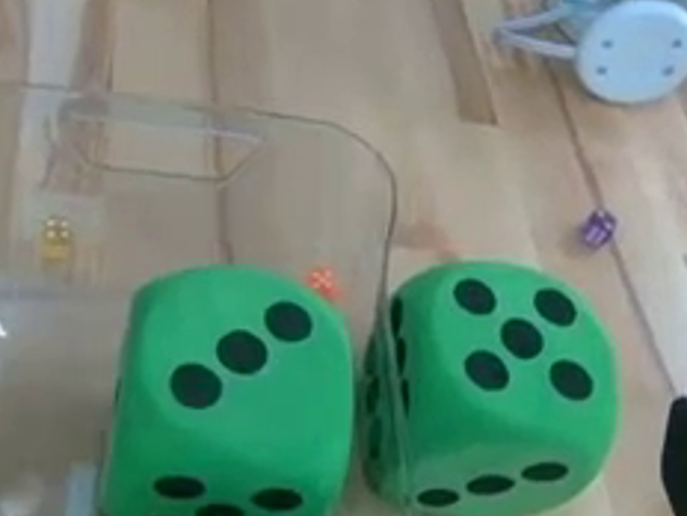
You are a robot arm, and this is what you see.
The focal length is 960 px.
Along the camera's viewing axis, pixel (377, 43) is twenty-three inches out.
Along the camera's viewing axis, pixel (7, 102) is nineteen inches out.
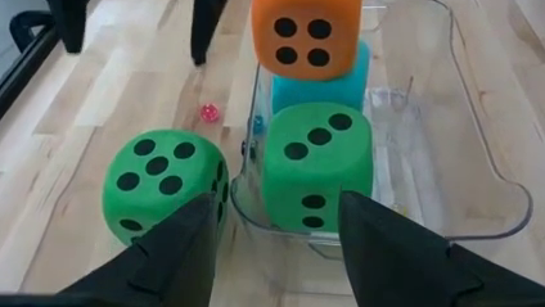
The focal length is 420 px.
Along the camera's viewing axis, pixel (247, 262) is thirteen inches out.
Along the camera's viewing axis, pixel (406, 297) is three inches out.
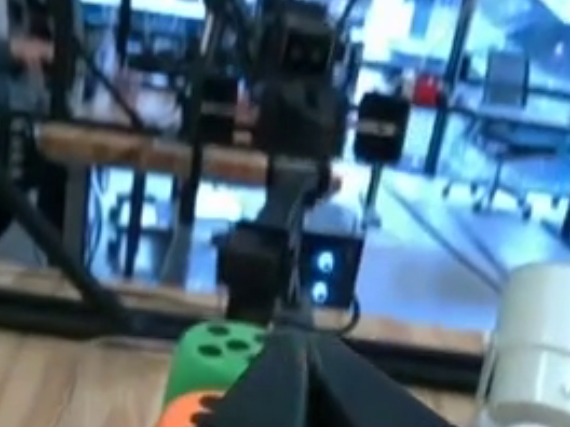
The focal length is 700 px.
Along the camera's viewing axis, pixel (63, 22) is eighty-four inches out.
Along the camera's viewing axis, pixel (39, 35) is ninety-one inches out.
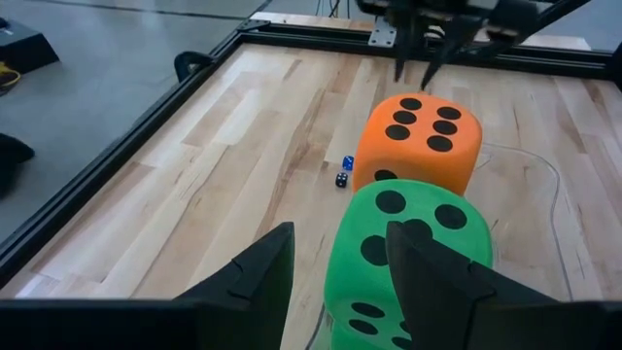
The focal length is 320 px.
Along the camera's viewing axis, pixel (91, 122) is eighty-three inches out.
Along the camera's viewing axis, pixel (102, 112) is eighty-six inches out.
